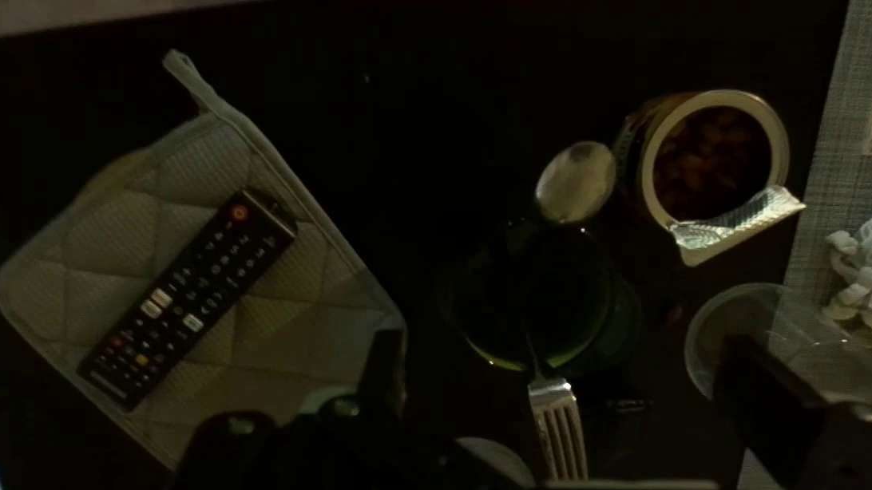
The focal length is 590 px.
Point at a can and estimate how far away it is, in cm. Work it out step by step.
Pixel: (707, 236)
Opposite edges: (669, 95), (744, 238)
Apparent span = √((744 − 669)² + (238 − 95)²) = 161 px
True span ≈ 9.1 cm
Depth = focal length × true span ÷ apparent span = 590 × 9.1 ÷ 161 = 33.3 cm
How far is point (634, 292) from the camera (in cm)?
40.8
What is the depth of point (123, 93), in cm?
35.6
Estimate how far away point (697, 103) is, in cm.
31.9
